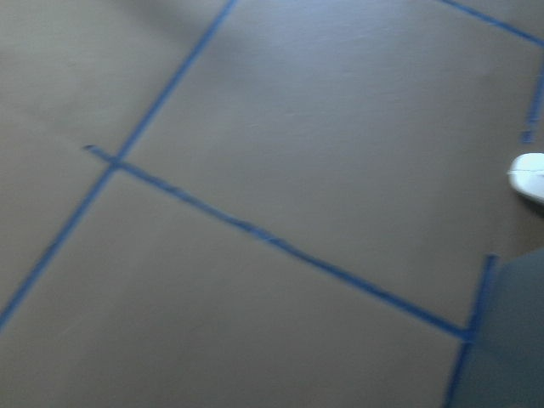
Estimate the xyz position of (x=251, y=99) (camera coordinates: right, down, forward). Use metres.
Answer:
(-0.024, -0.122, 0.451)

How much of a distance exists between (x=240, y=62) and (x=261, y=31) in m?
0.05

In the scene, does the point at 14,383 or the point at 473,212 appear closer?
the point at 14,383

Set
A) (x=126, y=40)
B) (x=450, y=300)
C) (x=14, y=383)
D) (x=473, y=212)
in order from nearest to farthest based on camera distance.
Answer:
1. (x=14, y=383)
2. (x=450, y=300)
3. (x=473, y=212)
4. (x=126, y=40)

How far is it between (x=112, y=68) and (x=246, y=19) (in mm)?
171

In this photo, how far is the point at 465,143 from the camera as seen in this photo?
0.45 m

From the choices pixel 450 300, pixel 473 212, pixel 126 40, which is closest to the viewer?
pixel 450 300

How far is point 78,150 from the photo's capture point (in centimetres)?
41.4

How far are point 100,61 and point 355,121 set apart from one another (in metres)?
0.30

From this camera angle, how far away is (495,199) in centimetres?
43.3

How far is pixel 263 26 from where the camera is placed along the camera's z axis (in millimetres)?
488

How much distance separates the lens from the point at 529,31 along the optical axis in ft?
1.72

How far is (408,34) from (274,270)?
1.147ft

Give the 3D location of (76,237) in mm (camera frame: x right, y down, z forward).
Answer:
(-190, 30, 383)

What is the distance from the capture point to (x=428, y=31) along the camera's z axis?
50.8cm

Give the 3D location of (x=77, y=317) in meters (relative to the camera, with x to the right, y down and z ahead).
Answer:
(-0.177, 0.101, 0.359)

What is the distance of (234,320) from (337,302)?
101mm

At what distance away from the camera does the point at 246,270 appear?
38.5cm

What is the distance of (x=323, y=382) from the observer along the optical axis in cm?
35.7

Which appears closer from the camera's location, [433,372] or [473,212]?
[433,372]

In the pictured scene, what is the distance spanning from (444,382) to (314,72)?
0.36m

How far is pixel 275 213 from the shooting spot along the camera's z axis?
0.41 meters
